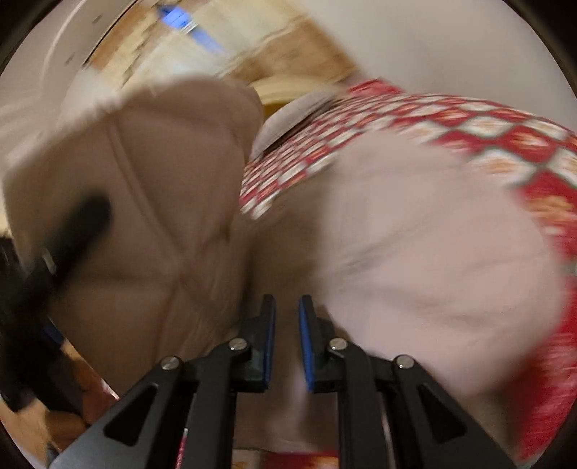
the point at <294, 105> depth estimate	103.9 cm
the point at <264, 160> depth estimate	104.1 cm
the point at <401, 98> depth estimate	47.1 cm
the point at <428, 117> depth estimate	30.3 cm
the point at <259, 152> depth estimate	115.4 cm
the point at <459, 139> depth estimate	20.8 cm
